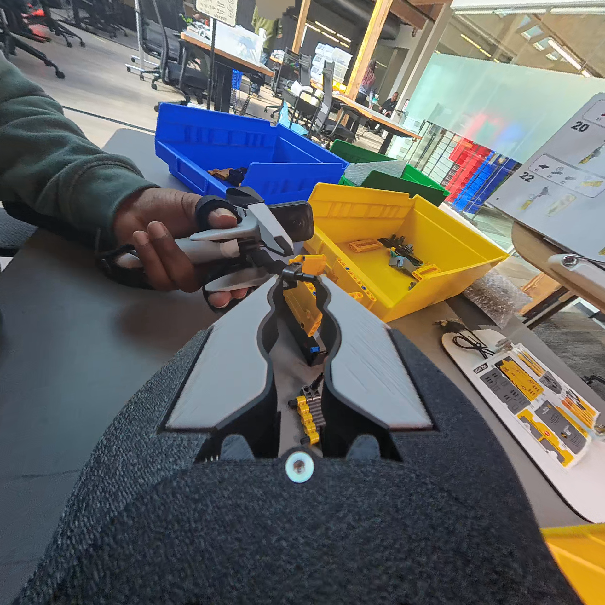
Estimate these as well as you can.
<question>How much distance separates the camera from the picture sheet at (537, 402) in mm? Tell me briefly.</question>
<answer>Around 321 millimeters.</answer>
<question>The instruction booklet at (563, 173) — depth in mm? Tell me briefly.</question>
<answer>Its depth is about 269 millimeters.</answer>
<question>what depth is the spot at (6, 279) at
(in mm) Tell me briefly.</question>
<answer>Close to 224 millimeters.</answer>
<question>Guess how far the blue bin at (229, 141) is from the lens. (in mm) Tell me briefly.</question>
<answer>515 millimeters from the camera.</answer>
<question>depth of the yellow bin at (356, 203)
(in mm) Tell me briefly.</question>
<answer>440 millimeters or so.</answer>
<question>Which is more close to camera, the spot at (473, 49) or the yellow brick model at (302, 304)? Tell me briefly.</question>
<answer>The yellow brick model at (302, 304), by the look of it.</answer>
